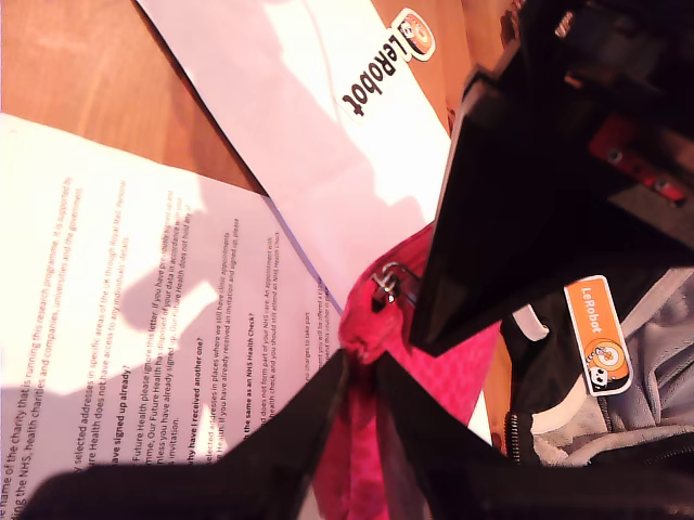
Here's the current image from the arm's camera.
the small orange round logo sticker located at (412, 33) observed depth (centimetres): 42.9
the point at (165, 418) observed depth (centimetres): 20.1
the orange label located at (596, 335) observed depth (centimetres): 42.0
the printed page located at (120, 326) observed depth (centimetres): 20.1
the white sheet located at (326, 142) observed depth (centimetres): 31.5
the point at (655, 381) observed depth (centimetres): 39.3
